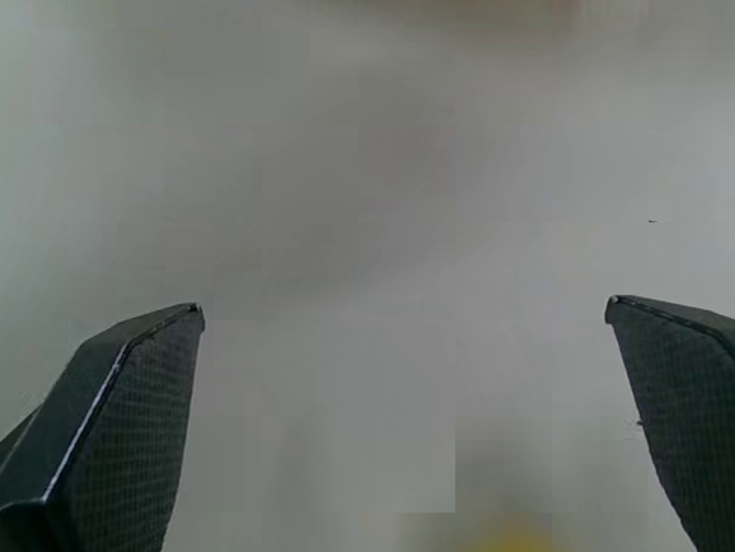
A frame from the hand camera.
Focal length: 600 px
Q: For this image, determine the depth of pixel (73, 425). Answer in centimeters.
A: 6.1
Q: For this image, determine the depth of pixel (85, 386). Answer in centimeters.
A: 6.6
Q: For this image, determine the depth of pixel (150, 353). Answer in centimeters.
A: 7.7
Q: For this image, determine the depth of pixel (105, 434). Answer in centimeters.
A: 6.3
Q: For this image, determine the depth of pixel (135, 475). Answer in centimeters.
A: 7.0
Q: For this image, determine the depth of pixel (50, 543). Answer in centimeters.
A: 5.5
